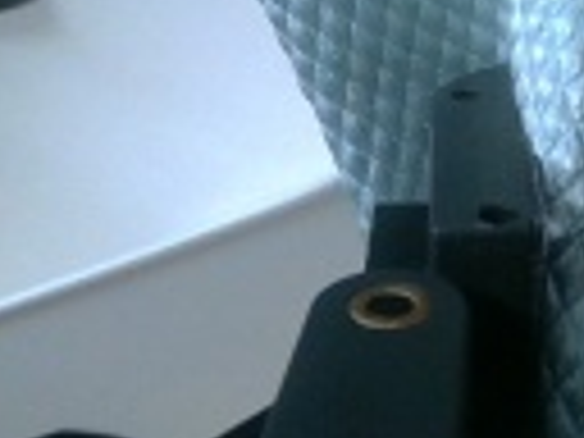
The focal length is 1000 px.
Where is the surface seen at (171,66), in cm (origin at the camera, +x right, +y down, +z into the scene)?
(-4.3, -5.6, 36.9)

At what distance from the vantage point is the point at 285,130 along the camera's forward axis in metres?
0.368

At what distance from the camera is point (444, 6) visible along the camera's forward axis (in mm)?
101

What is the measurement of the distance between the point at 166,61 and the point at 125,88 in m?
0.020

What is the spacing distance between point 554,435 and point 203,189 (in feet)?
1.029

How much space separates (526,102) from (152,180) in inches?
12.07

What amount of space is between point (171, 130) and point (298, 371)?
0.323 m

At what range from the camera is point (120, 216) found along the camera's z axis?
0.390m

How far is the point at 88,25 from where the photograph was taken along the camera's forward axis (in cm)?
36.7

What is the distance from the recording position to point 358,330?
2.76 inches

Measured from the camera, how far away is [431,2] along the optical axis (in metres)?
0.101

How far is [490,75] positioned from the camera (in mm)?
103

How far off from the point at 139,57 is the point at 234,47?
38 mm

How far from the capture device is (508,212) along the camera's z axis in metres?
0.078

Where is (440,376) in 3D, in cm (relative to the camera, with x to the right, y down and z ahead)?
(1.0, 1.0, 6.5)

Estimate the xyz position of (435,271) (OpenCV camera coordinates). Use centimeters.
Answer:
(1.1, 0.4, 7.8)

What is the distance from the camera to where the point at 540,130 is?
0.292ft

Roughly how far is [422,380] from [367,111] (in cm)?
4.7
